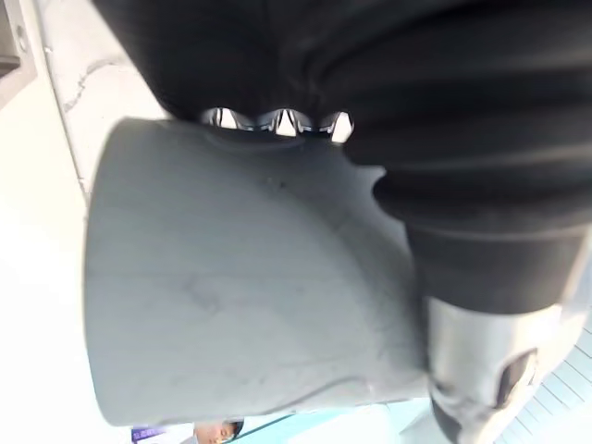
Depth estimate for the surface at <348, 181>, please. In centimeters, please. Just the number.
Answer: 8
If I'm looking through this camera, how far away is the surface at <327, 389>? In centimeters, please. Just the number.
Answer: 8
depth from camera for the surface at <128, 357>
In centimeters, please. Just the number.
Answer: 7
